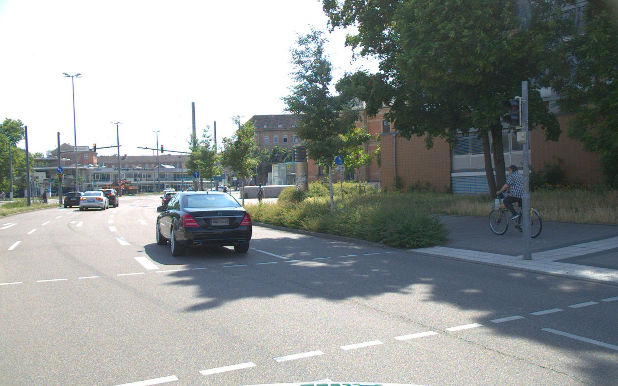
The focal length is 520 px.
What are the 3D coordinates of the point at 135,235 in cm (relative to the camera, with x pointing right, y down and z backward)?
(-633, 156, -1846)

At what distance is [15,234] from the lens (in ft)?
64.1

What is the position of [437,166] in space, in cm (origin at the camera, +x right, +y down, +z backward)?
(897, -161, -3759)

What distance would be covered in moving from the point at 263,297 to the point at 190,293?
119 cm

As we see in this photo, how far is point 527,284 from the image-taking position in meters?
8.20

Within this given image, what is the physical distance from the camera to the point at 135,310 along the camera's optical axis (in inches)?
269

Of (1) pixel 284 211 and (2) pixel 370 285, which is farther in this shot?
(1) pixel 284 211

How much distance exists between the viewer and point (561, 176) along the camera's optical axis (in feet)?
102

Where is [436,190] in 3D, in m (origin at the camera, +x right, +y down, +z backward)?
(7.62, 0.04, -32.20)

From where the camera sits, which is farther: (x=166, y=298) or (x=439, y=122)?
(x=439, y=122)

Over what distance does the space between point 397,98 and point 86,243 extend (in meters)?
15.2

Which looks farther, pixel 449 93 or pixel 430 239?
pixel 449 93

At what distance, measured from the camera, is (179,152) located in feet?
192

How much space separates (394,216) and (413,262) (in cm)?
376

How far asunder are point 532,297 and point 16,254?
1193cm

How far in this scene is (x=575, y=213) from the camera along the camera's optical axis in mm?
16717

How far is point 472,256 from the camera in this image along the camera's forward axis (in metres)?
11.2

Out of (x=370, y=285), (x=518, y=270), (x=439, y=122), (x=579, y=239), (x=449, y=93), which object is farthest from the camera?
(x=439, y=122)

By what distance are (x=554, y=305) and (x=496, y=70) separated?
42.3ft

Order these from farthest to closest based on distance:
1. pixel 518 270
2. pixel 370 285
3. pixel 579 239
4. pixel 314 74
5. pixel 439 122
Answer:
pixel 439 122 → pixel 314 74 → pixel 579 239 → pixel 518 270 → pixel 370 285

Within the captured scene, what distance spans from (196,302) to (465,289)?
13.0 feet

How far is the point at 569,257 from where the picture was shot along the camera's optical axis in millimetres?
10434

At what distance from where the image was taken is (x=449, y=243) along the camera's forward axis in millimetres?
13452
